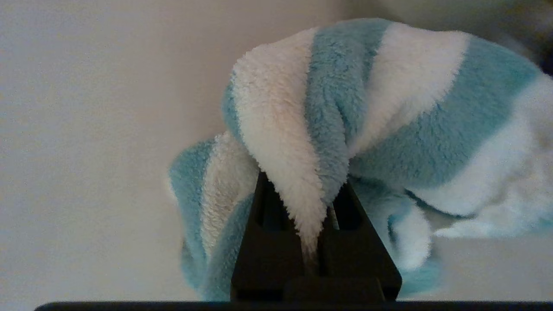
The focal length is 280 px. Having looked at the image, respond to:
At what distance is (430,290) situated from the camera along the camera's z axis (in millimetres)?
198

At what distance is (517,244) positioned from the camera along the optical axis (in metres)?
0.218

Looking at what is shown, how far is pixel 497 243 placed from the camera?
21.6 cm

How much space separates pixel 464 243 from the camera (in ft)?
0.698

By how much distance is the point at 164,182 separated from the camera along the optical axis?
0.662 ft

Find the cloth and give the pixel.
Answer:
(328,108)

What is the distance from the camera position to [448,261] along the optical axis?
0.208 m

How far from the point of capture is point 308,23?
0.245 metres

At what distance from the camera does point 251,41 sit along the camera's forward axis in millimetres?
237
